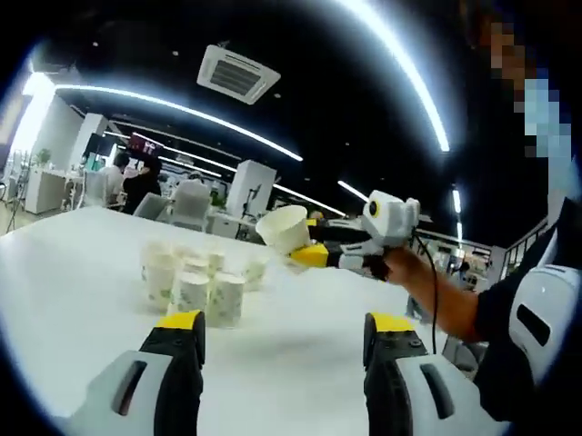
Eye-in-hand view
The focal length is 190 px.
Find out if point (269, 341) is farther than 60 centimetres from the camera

No

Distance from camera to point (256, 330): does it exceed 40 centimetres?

No

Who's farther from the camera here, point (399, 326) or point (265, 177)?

Point (265, 177) is the farther one.

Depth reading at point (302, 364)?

About 23.9 centimetres.

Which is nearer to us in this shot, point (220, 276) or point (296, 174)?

Closer: point (220, 276)

